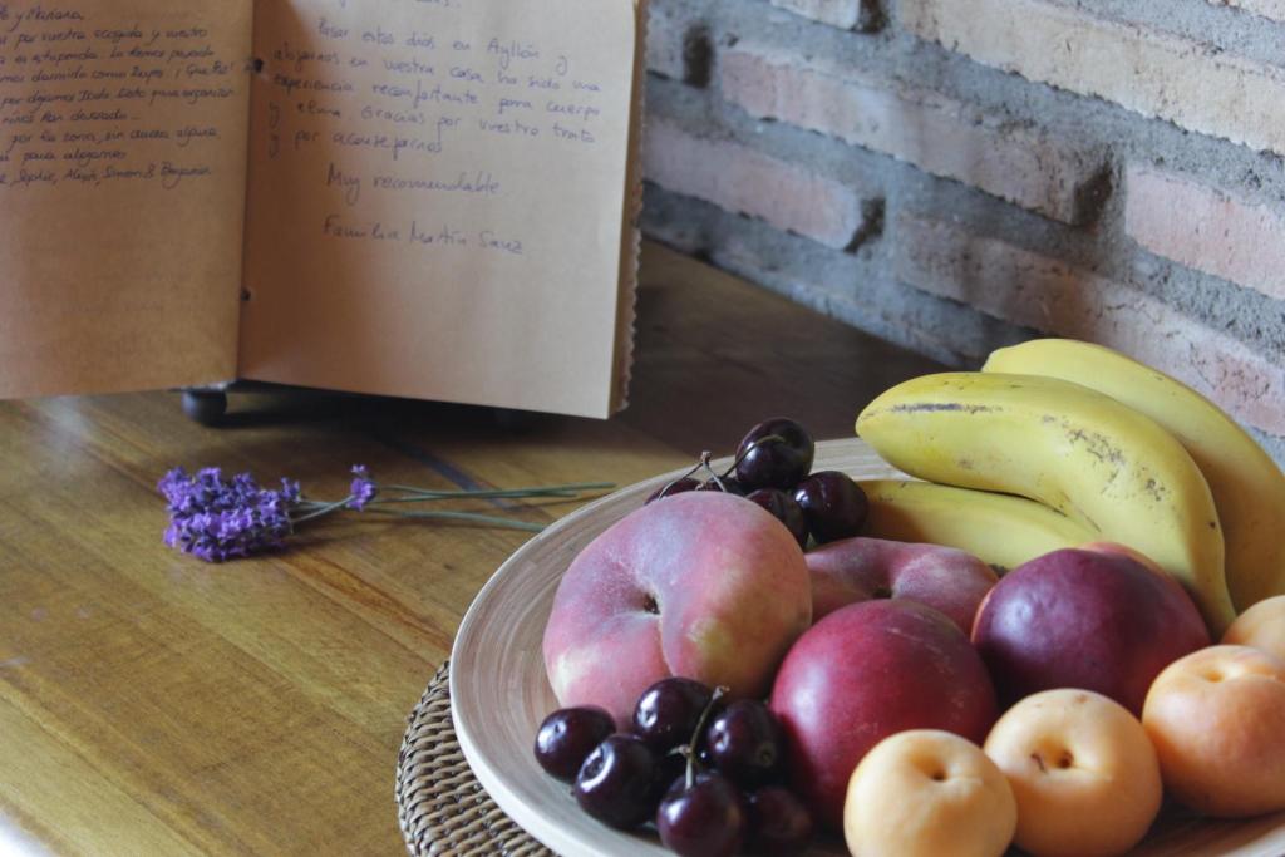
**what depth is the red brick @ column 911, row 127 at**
Roughly 113.0 centimeters

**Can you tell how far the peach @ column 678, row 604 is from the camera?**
Roughly 75.1 centimeters

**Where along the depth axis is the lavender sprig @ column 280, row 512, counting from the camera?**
Roughly 96.7 centimeters

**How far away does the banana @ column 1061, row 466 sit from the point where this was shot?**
Roughly 82.4 centimeters

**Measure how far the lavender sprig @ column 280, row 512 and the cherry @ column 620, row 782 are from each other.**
Roughly 29.7 centimeters

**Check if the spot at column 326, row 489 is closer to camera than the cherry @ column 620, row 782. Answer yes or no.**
No

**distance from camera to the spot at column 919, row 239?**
Roughly 115.0 centimeters

